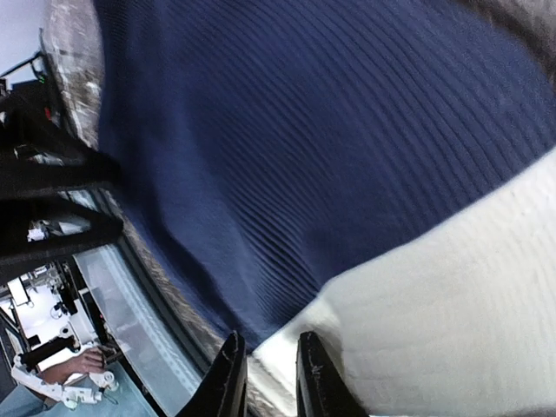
How far forward, along the gripper's axis, is the underwear at pixel [287, 148] from the tips of the jaws? Roughly is fine.
-> 13 mm
How far laterally do the gripper fingers have to travel to be aligned with the underwear at pixel [287, 148]? Roughly is fine.
-> 4 mm right
What's the tool-frame vertical offset between the gripper's line and the underwear at pixel [287, 148]?
(A) 69 mm down (B) 69 mm up
-> B
